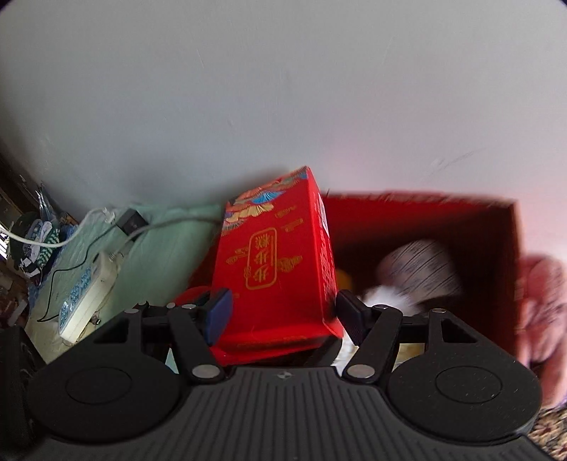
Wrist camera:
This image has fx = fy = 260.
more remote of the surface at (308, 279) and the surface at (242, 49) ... the surface at (242, 49)
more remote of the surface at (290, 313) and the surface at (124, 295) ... the surface at (124, 295)
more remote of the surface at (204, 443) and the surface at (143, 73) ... the surface at (143, 73)
